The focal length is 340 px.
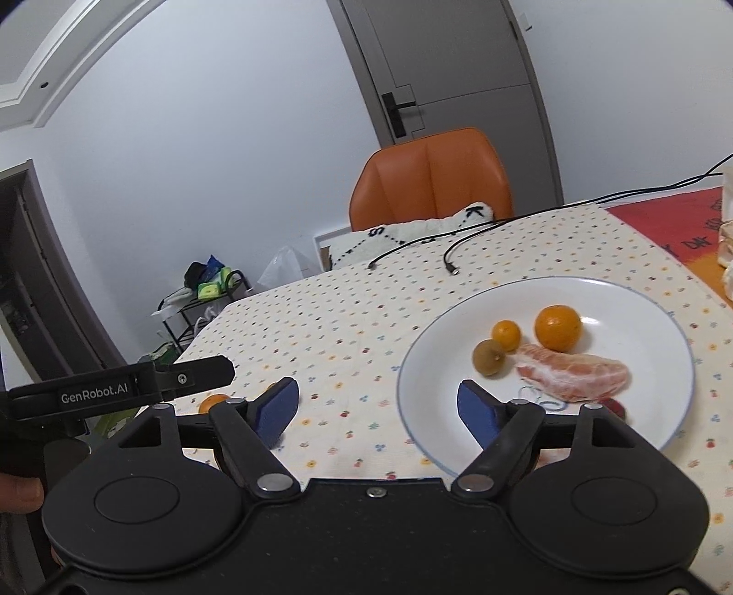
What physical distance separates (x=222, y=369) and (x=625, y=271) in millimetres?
390

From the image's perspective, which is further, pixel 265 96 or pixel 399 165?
pixel 265 96

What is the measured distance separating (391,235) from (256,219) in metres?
1.21

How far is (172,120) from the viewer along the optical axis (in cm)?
153.6

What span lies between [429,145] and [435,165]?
74mm

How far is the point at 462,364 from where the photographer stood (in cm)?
26.4

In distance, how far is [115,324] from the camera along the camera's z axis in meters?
2.19

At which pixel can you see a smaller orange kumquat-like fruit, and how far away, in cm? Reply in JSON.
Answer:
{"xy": [506, 332], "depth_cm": 25.5}

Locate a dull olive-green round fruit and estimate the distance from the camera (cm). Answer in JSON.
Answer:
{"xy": [489, 358], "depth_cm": 24.1}

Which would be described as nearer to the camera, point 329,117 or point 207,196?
point 329,117

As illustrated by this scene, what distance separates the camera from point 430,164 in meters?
0.91

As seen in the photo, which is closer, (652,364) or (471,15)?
(652,364)

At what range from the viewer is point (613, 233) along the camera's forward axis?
38.2cm

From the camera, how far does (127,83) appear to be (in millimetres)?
1382

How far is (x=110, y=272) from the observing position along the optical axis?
6.673 feet

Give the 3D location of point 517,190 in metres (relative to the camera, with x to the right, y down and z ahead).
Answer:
(0.744, -0.594, 1.638)

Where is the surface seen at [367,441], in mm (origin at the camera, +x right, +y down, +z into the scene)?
(-7, 104, 241)

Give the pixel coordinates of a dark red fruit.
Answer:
(614, 407)

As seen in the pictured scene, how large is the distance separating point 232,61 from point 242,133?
1.448 feet

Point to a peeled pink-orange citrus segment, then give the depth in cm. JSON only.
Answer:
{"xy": [573, 375], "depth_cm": 19.3}

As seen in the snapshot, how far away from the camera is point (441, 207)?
0.93 m
